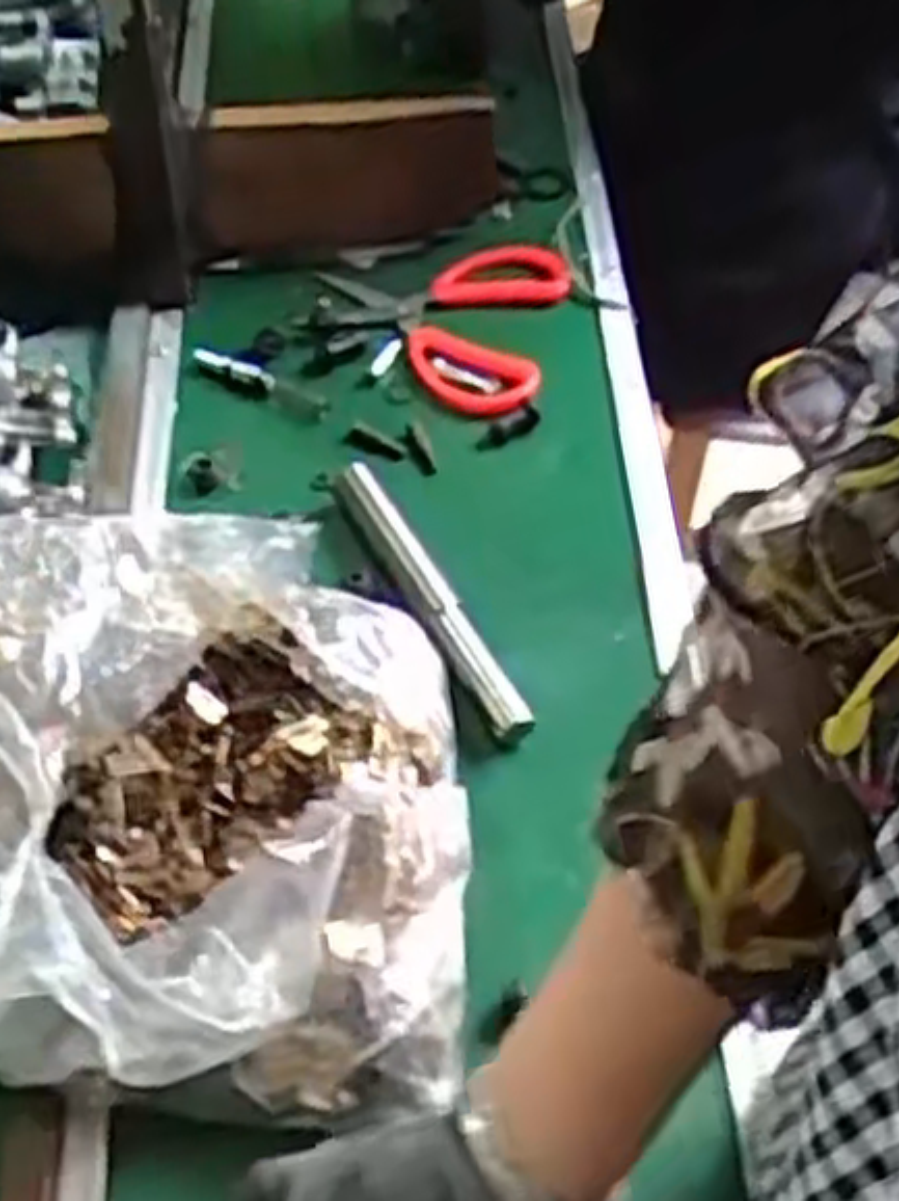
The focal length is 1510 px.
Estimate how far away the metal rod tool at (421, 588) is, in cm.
75.8
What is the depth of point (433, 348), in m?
0.878
